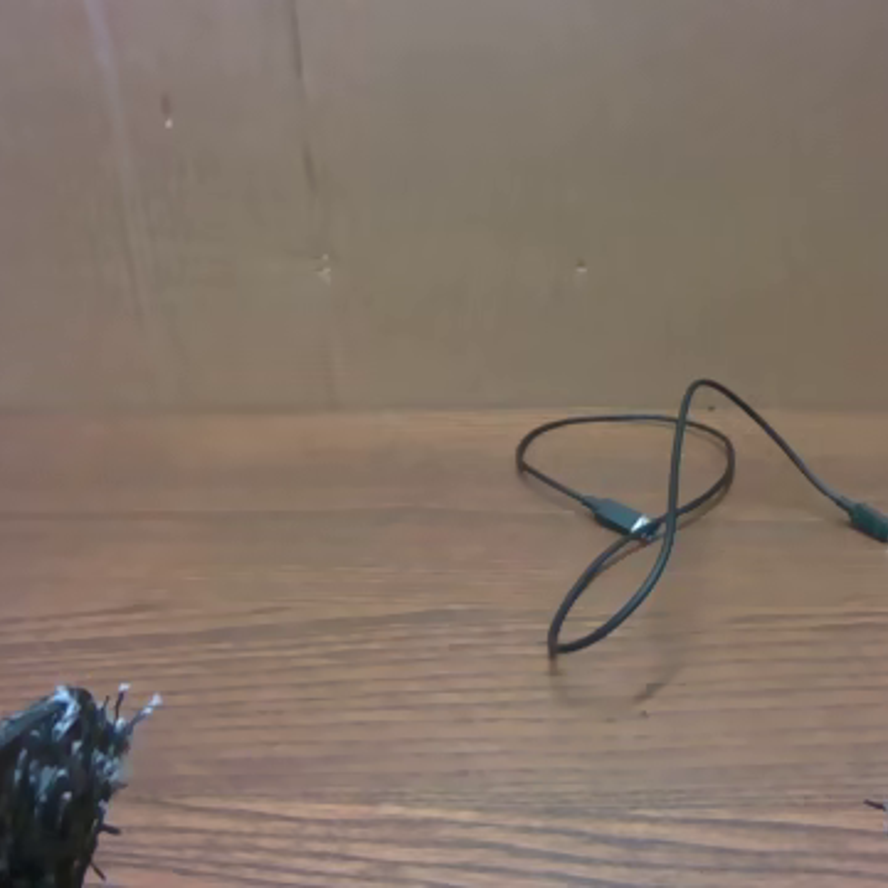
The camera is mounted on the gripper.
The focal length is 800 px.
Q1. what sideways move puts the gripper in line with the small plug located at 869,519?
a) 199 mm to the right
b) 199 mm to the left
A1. a) 199 mm to the right

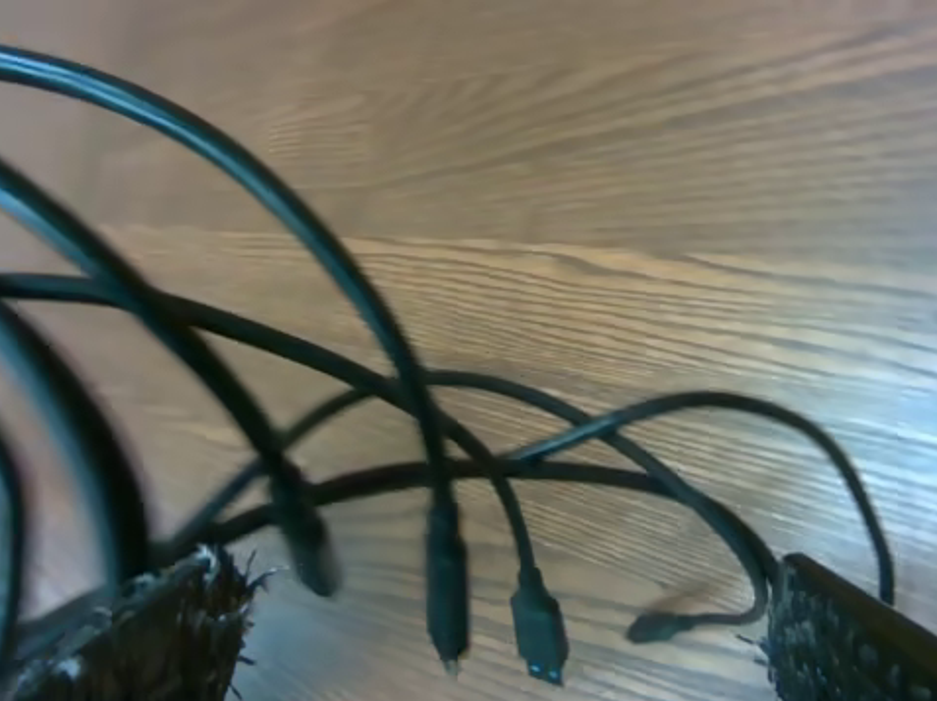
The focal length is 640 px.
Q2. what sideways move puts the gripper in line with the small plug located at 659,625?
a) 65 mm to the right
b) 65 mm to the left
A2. a) 65 mm to the right

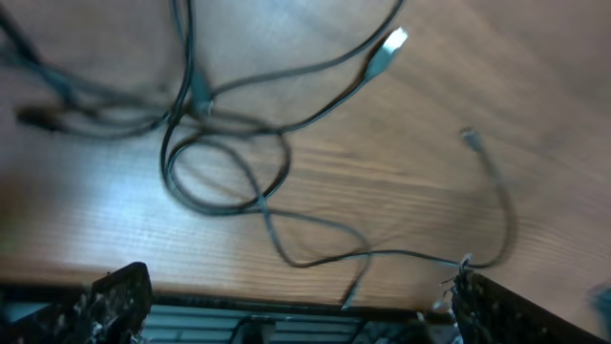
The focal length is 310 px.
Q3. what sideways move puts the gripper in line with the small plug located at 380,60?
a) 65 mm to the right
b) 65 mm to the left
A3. a) 65 mm to the right

